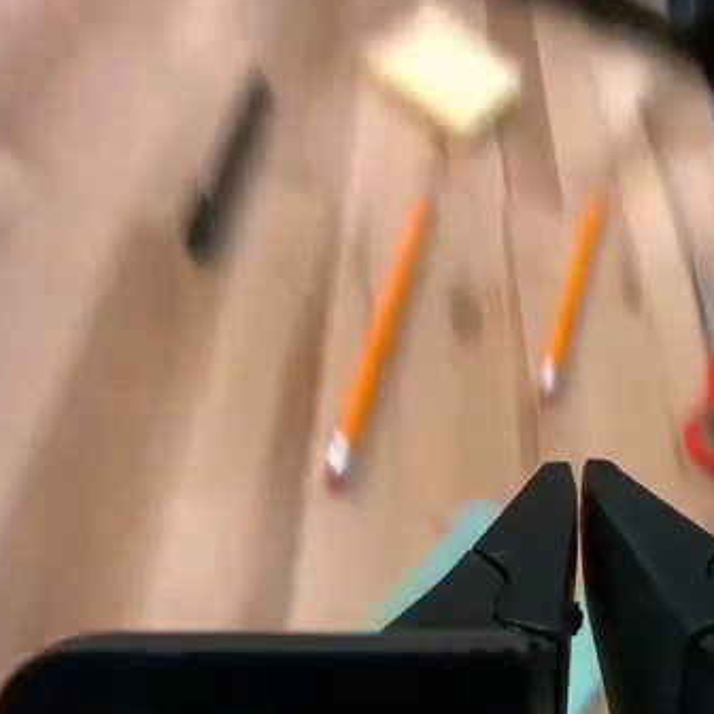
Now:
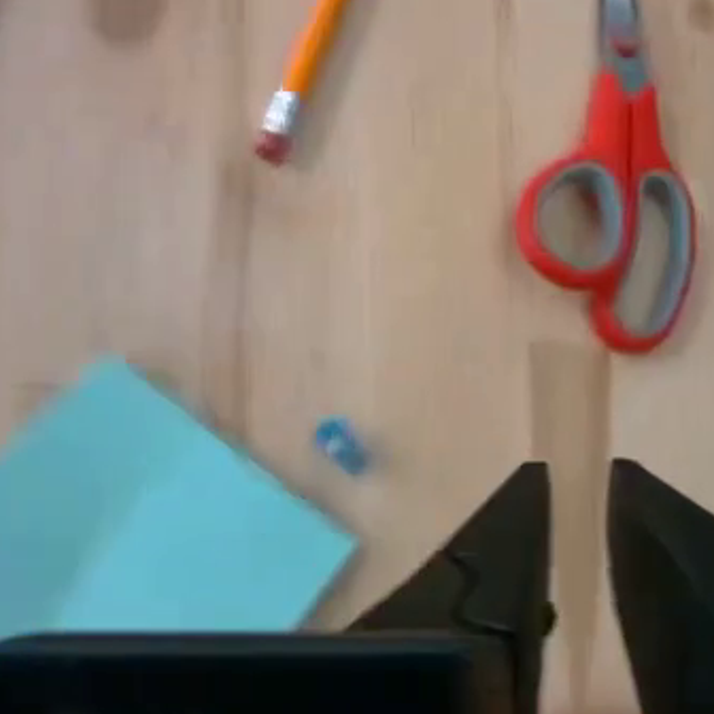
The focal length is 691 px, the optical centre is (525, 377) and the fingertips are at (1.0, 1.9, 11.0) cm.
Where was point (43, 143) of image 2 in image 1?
[434, 393]
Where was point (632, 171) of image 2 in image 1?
out of view
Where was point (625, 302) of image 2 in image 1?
out of view
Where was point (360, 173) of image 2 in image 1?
[592, 413]
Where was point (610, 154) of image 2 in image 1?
out of view
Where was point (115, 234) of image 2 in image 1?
[471, 442]
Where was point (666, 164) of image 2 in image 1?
out of view
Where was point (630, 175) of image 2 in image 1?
out of view
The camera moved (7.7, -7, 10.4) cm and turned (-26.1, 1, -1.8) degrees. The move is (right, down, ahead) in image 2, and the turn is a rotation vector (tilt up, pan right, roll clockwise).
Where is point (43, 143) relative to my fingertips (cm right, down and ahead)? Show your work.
Match in image 1: (434, 393)
Lens distortion: small
Without the rotation = (434, 393) rotated by (26.1, -1, 1.8) degrees = (416, 54)
Shift in x = 416 - 43 = 373 px
Pixels from centre = 416 - 525 = -109 px
Depth = (focal length * move right - pixels from centre * move ahead) / shift = (691 * 7.7 - (-109) * 10.4) / 373 = (5320.7 - (-1133.6)) / 373 = 6454.3 / 373 = 17.3 cm
Right of the camera ≈ -12.2 cm
Down from the camera ≈ -6.0 cm
Offset = (right, down, depth) - fingertips = (-12.2, -6.0, 17.3) - (1.0, 1.9, 11.0) = (-13.2, -7.9, 6.3) cm
Between the fingers? no
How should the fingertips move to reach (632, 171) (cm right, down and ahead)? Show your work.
Match in image 1: out of view, so can't triangulate
Depth ≈ 24.1 cm
Right of the camera = (x - centre x) * depth / focal length = (632 - 525) * 24.1 / 691 = 3.7 cm
Down from the camera = (y - centre y) * depth / focal length = (171 - 377) * 24.1 / 691 = -7.2 cm
Offset = (right, down, depth) - fingertips = (3.7, -7.2, 24.1) - (1.0, 1.9, 11.0) = (2.7, -9.1, 13.1) cm
Between the fingers? no
